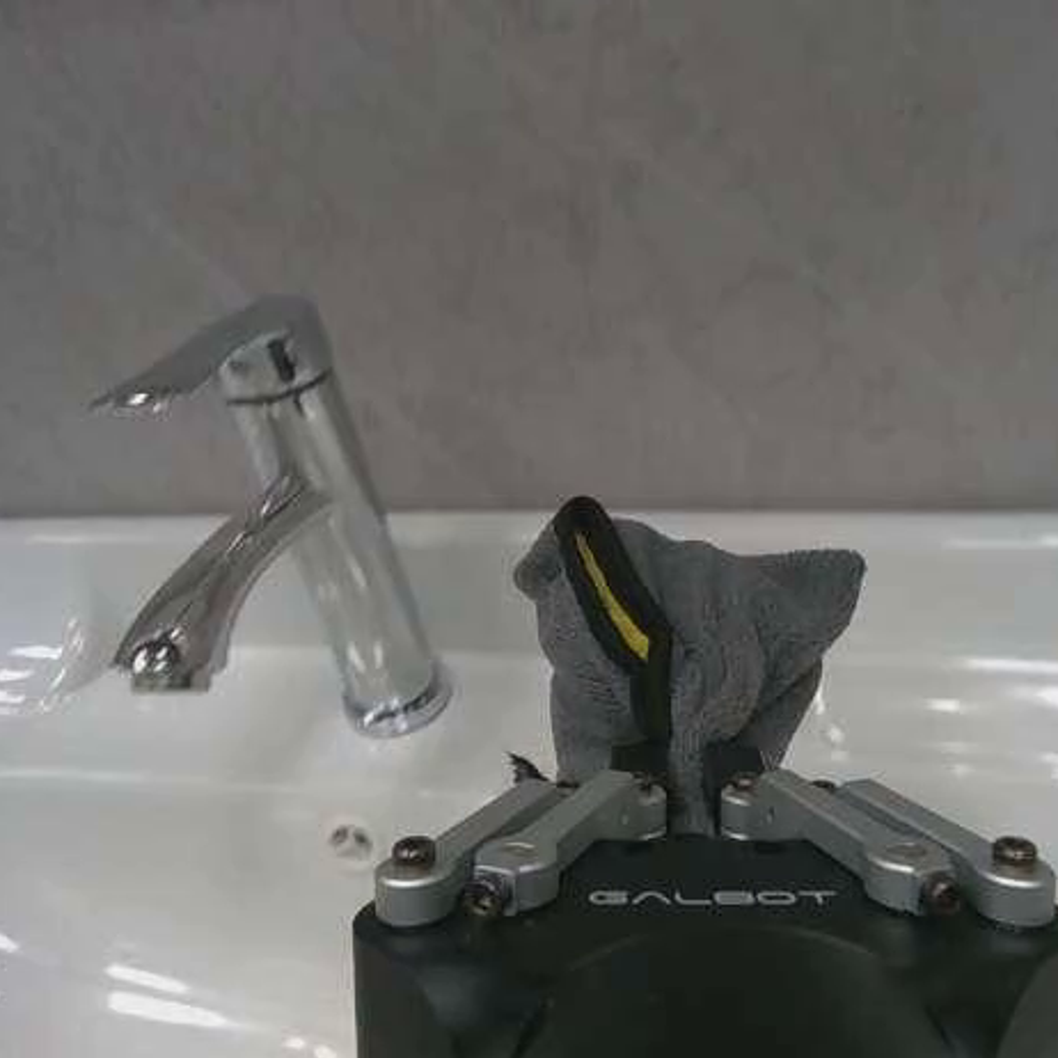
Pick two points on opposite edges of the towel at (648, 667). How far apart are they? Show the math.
Physical span ≈ 6.6 cm
Endpoints: (544, 646), (811, 700)
Span in pixels = √((811 − 544)² + (700 − 646)²) = 272 px
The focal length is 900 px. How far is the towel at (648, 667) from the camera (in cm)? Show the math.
Depth = focal length × physical span / span in pixels = 900 × 6.6 / 272 = 21.8 cm
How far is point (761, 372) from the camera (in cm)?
37.8
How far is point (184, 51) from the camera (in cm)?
35.4
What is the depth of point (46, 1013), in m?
0.398
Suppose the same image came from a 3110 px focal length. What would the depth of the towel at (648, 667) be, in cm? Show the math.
Depth = focal length × physical span / span in pixels = 3110 × 6.6 / 272 = 75.5 cm
